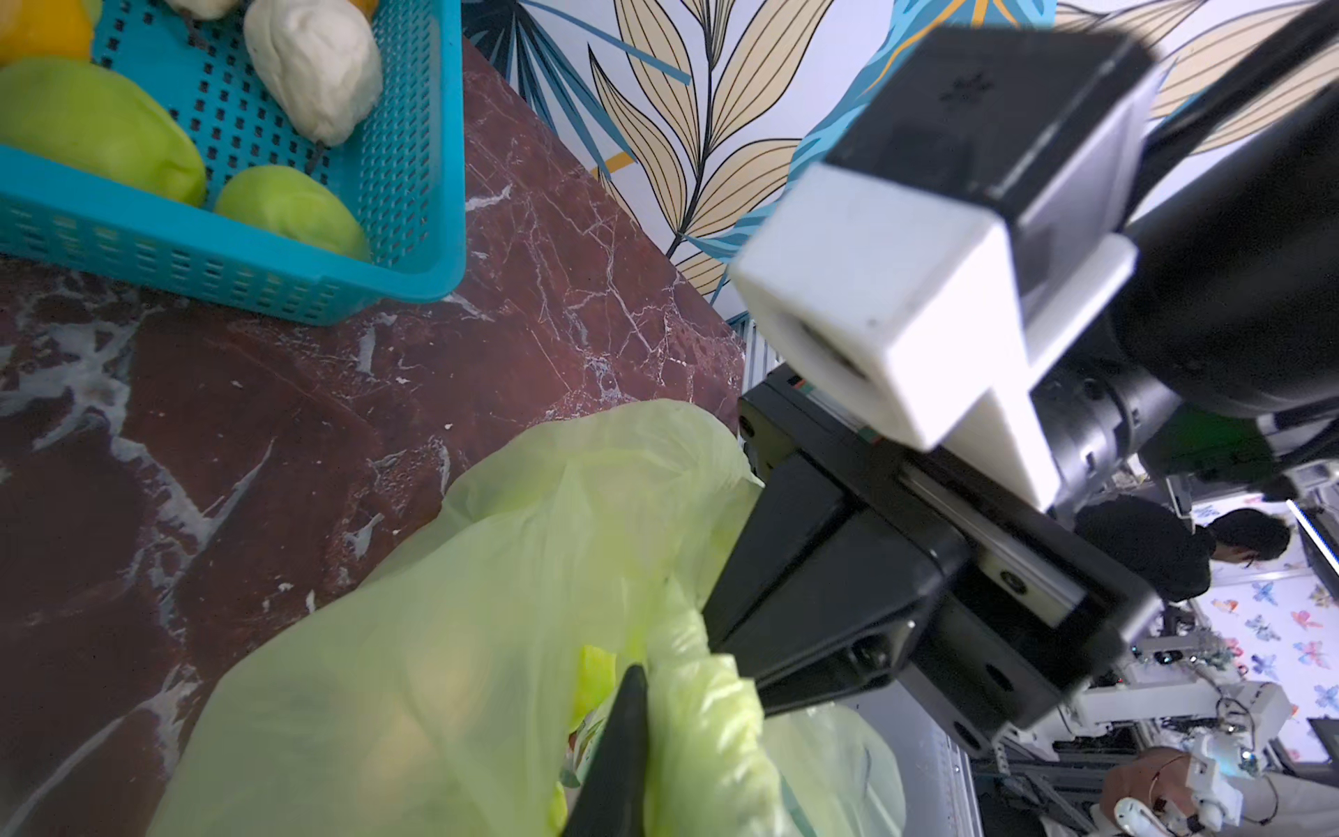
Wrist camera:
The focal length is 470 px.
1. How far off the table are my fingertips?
23.5 cm.
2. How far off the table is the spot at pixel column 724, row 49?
18.5 cm.
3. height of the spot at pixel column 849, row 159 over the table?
30.2 cm.
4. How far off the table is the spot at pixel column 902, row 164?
30.7 cm.
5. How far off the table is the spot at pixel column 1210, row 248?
34.6 cm.
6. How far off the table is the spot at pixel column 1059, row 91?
32.3 cm.
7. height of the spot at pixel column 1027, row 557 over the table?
29.4 cm.
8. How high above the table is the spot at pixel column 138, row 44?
0.0 cm.
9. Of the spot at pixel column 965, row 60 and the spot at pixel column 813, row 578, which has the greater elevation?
The spot at pixel column 965, row 60.
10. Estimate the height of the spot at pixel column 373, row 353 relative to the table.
0.0 cm.
